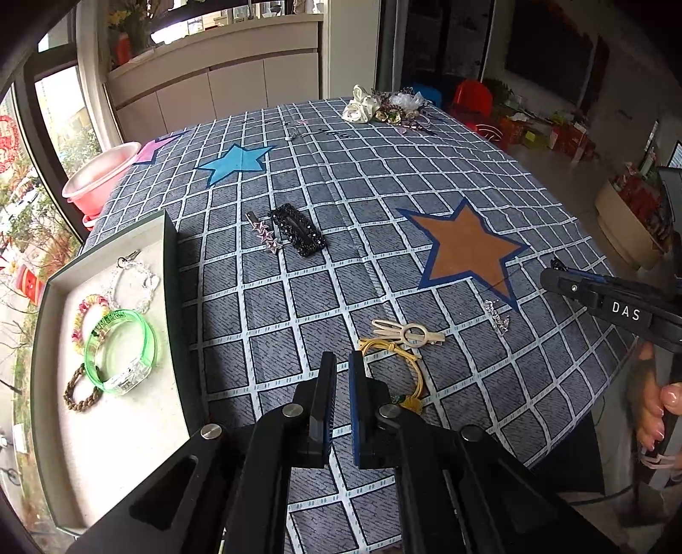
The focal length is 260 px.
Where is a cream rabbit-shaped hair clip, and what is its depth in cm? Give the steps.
Position in the image: (406, 335)
Opposite edges: (373, 330), (444, 339)
Span in the image = sqrt((444 - 373)^2 + (339 - 330)^2) = 72 px
Actual span ≈ 5.4 cm
Depth = focal length * actual span / span in the image = 260 * 5.4 / 72 = 19.5 cm
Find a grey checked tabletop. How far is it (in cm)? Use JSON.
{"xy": [298, 307], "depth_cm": 20.1}
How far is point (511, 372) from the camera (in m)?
0.172
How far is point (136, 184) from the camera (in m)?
0.322
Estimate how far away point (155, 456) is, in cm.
12.3
